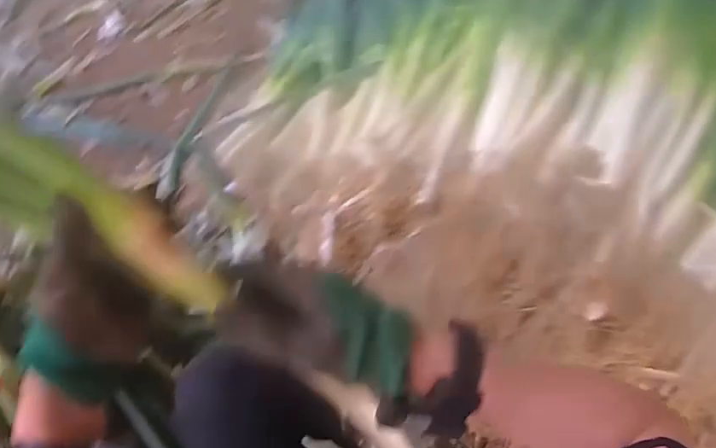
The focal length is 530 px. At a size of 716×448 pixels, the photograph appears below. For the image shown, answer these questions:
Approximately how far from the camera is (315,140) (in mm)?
970

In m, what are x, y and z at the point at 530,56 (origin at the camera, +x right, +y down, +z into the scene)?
(0.293, -0.276, 0.810)

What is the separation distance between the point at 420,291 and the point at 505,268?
16.8cm

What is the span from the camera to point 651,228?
2.085 feet

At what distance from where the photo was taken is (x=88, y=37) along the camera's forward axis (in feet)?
4.184

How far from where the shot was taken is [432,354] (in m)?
0.349

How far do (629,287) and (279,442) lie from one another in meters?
0.491

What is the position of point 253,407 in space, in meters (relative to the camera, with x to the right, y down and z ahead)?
(-0.095, 0.172, 0.465)

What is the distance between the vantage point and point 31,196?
0.969 ft

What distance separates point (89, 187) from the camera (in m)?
0.315

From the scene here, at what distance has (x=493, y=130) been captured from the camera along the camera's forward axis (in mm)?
764

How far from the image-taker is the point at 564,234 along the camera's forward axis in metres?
0.668

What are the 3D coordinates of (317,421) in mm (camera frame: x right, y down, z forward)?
(-35, 187, 475)

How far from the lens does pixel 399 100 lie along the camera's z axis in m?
0.901
